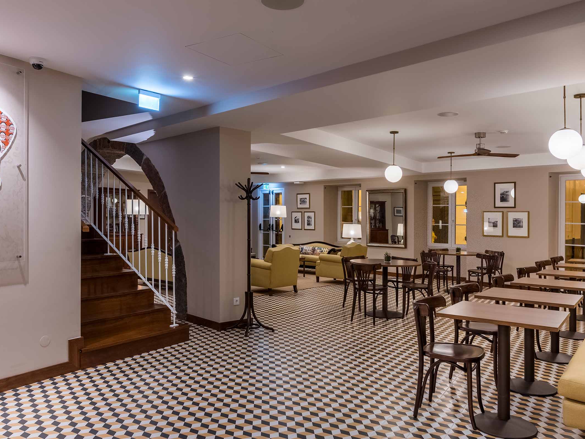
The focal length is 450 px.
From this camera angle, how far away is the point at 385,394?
3.55 meters

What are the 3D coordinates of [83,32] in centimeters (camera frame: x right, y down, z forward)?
(-145, -130, 308)

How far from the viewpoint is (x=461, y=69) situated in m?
3.39

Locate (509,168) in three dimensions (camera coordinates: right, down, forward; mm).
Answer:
(4464, -1053, 9185)

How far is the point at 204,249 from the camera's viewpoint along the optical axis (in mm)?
5694

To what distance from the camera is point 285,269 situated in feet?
27.0

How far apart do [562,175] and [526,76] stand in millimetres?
6685

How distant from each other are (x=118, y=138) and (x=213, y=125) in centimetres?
184

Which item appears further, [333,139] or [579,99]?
[333,139]

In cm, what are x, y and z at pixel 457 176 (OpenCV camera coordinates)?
(377, -99, 1021)

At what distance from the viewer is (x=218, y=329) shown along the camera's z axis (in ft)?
18.1

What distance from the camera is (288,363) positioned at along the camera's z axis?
430 cm

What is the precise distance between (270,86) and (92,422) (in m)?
3.17

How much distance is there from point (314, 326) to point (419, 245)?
5.97 metres

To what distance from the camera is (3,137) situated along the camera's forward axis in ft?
11.6

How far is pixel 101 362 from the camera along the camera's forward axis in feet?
13.7

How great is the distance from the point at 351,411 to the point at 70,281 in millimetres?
2659

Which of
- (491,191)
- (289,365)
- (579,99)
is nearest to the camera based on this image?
(289,365)

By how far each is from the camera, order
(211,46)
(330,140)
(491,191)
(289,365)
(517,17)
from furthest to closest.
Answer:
(491,191) → (330,140) → (289,365) → (211,46) → (517,17)

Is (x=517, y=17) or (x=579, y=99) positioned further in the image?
(x=579, y=99)

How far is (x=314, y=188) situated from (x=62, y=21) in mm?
9780

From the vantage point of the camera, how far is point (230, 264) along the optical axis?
5.61 metres

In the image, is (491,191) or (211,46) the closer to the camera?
(211,46)
